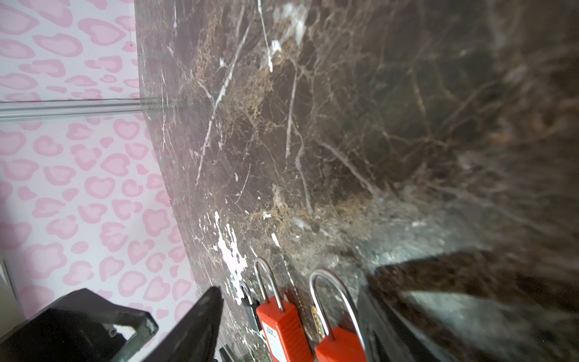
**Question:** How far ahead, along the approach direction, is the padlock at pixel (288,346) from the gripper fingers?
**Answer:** ~2.3 cm.

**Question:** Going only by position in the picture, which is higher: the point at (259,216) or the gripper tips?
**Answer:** The point at (259,216).

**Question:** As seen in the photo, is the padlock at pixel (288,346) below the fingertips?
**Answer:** Yes.

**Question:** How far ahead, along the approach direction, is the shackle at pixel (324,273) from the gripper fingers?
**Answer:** ~2.5 cm.

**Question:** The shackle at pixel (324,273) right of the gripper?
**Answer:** Yes.

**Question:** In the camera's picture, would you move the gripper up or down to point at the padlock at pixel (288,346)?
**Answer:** Down.

